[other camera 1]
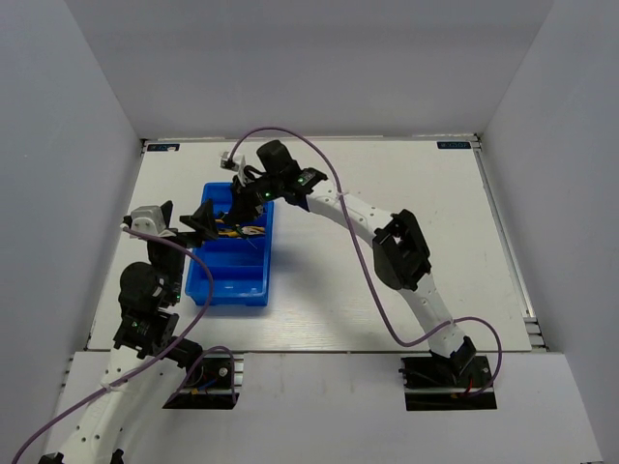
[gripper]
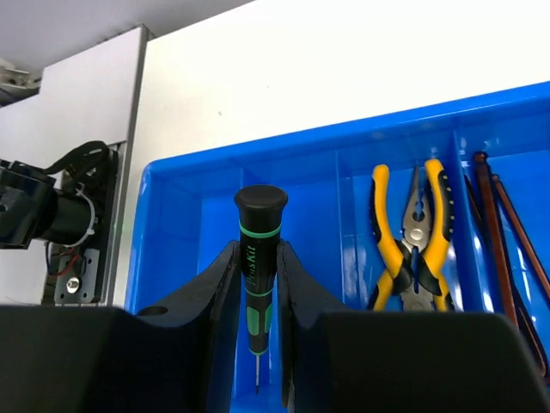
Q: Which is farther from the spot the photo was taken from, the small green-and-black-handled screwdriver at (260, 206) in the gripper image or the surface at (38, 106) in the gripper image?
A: The surface at (38, 106) in the gripper image.
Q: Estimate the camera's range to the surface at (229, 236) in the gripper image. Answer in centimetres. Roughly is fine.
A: Around 34 cm.
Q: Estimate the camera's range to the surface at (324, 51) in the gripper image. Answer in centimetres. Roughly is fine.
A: Around 36 cm.
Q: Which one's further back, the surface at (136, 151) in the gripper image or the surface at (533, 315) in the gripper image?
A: The surface at (136, 151) in the gripper image.
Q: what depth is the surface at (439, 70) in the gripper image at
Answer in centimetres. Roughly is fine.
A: Around 30 cm.
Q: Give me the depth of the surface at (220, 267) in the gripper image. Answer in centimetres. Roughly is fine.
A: Around 11 cm.
